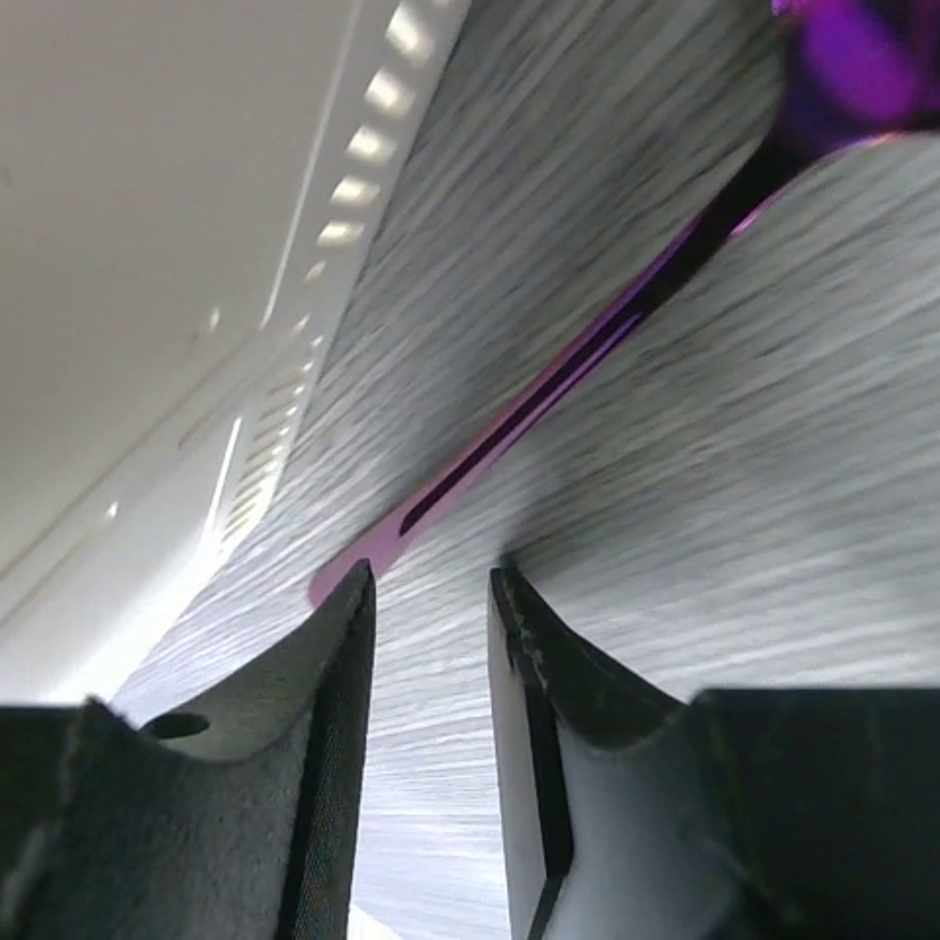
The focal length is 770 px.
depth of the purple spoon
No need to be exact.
66 millimeters
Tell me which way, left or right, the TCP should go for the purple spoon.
right
